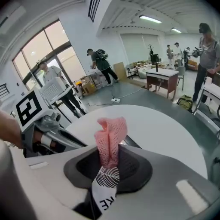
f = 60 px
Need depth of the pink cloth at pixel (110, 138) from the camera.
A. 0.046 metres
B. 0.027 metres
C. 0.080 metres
C
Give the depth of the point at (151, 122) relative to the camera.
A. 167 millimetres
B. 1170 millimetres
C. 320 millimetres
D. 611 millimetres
A
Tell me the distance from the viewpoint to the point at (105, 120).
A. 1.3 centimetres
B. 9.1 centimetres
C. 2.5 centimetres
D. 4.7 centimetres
B
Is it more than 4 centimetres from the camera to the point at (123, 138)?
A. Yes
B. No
A
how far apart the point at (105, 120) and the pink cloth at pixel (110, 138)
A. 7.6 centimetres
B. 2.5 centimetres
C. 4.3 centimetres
B
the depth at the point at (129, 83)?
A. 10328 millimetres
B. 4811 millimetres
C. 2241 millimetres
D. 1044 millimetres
C
